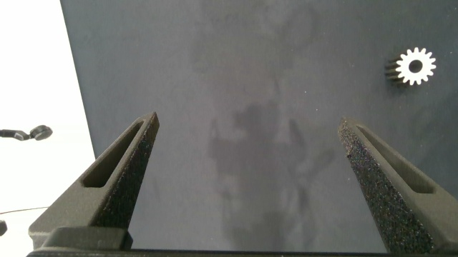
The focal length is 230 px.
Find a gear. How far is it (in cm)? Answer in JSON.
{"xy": [409, 68], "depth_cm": 27.8}
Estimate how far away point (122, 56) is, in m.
0.335
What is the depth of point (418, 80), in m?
0.271
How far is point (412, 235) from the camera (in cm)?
7.1
